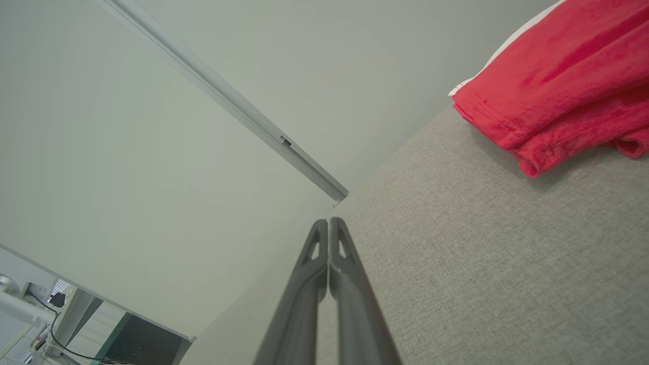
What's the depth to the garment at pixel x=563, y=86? Approximately 16.6 cm.
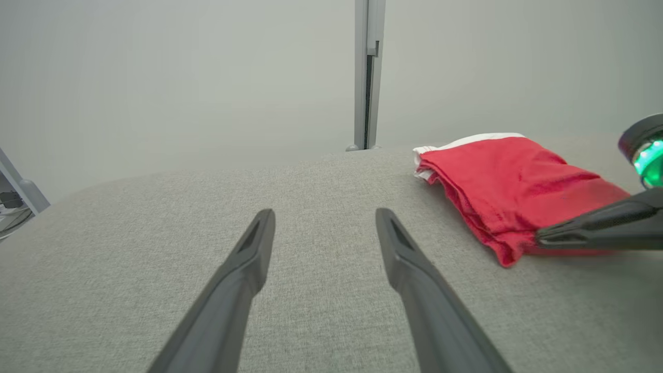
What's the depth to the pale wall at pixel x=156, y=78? Approximately 61.3 cm.
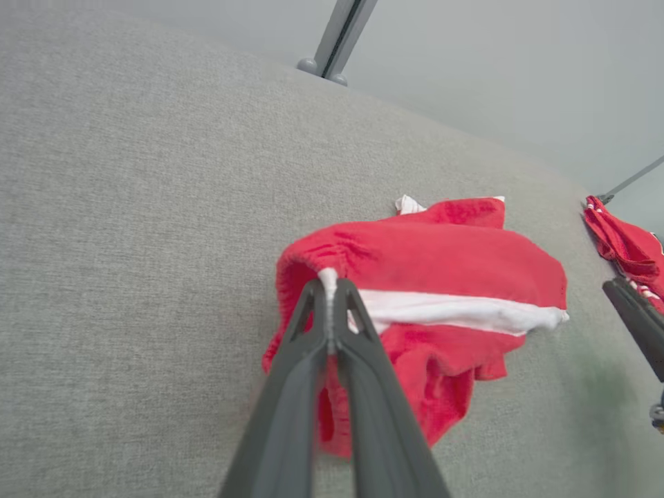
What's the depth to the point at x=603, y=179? Approximately 107.8 cm.
